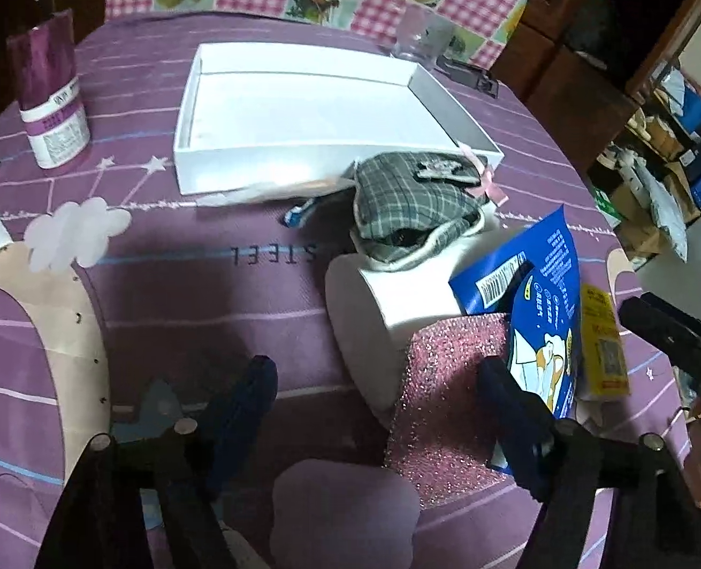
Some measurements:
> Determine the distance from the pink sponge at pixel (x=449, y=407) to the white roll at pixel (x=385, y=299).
4.7 centimetres
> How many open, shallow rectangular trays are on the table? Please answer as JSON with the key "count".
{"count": 1}
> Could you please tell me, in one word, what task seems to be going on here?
Tidying
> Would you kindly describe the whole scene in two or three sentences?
A table with a patterned purple cover holds an empty white tray and a pile of items, including a white roll, a sparkly pink pad, a grey plaid fabric item with a pink bow, and blue and yellow packaging. Black gripper fingers reach in from the bottom and right edges. A purple container stands at the left, and shelves with assorted clutter can be seen at the upper right.
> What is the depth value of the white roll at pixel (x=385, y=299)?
12.4 centimetres
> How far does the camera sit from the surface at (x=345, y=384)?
16.4 centimetres
